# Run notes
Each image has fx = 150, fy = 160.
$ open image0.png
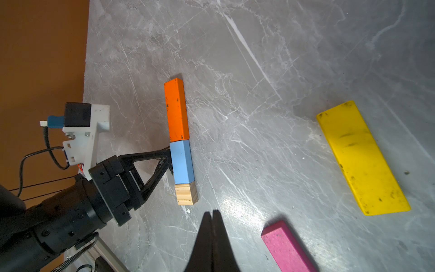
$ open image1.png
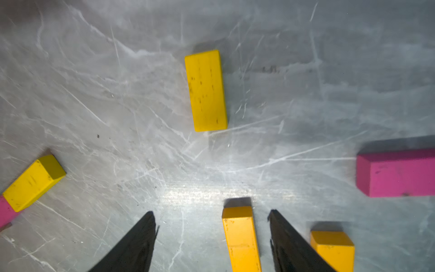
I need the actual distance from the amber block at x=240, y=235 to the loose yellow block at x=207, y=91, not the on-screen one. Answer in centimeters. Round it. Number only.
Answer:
13
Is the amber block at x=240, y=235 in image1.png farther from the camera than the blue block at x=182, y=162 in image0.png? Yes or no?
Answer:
No.
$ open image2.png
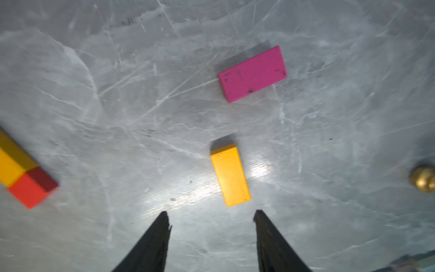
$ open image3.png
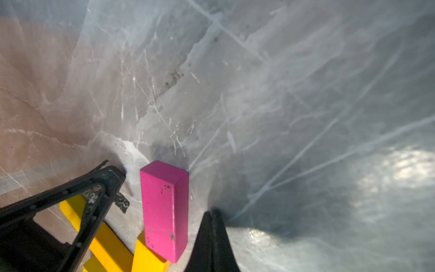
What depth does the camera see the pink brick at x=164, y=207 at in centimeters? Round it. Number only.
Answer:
10
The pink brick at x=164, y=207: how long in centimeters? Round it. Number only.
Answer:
6
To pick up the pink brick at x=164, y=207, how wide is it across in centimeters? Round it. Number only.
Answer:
3
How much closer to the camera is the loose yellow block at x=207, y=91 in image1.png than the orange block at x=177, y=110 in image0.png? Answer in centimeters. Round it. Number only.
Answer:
10
